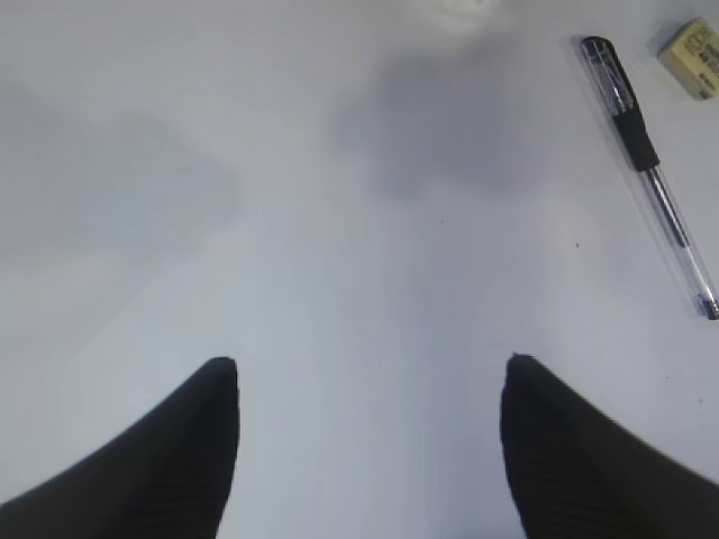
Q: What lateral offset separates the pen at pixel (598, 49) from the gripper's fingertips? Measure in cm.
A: Right by 10.7 cm
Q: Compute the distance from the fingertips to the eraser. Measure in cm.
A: Approximately 23.8 cm
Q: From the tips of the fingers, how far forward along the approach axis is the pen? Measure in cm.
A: Approximately 17.5 cm
